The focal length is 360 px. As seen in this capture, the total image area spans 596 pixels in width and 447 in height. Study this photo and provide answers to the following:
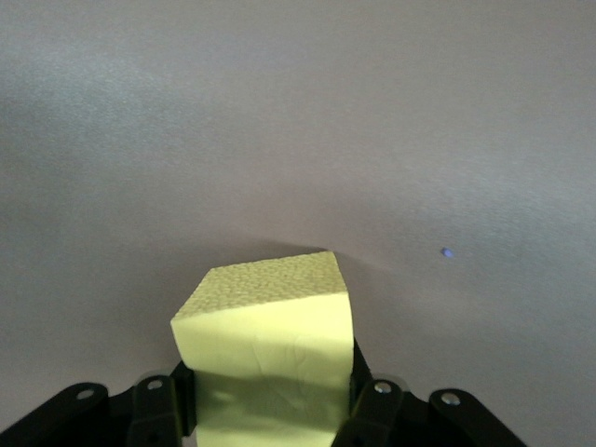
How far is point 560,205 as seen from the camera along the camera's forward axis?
0.174 metres

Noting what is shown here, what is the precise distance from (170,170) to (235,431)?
11.6 centimetres

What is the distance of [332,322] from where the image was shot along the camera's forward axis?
0.386ft

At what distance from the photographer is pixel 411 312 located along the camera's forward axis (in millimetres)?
183

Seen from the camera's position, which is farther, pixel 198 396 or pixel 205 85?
pixel 205 85

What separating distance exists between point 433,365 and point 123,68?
0.691 feet

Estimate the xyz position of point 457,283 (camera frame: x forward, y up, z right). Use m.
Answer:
(0.180, -0.028, 0.079)

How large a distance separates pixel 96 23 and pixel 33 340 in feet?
0.525

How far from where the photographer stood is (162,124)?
16.8cm

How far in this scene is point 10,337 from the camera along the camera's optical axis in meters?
0.186

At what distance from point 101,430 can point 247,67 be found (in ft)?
0.487

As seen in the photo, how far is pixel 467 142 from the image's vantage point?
0.554ft

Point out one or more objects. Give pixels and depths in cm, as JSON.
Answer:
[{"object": "yellow block", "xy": [265, 345], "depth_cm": 11.8}]

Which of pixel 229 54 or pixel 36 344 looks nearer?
pixel 229 54

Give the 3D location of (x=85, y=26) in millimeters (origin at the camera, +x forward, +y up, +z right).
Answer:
(161, 91, -97)

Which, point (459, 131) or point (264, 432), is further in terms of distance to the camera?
point (459, 131)

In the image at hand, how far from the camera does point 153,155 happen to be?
0.170m

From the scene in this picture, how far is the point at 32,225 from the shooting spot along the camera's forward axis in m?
0.177
